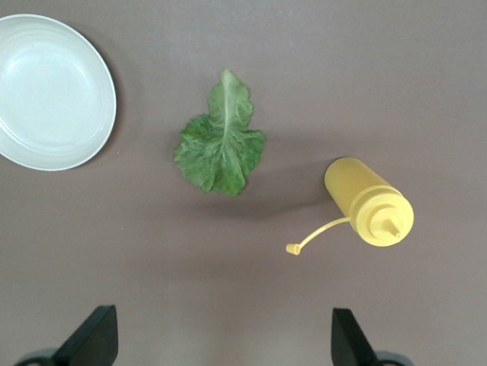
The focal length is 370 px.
Query: Moving the yellow bottle seen at 378,213 only sideways to close the gap with the green lettuce leaf, does it go right or left?
Result: left
Query: In a NumPy image array indexed as img[row, col] with row 0 at the top, is the row index of the yellow bottle seen at 378,213 larger than that of the green lettuce leaf?
Result: yes
Query: To move the view from the green lettuce leaf over to the yellow bottle seen at 378,213, should the frame pan right or left?
Result: right
Query: If you pan a magnifier downward starting at the photo's top edge, which of the yellow bottle seen at 378,213 or the green lettuce leaf does it pass over first?
Result: the green lettuce leaf
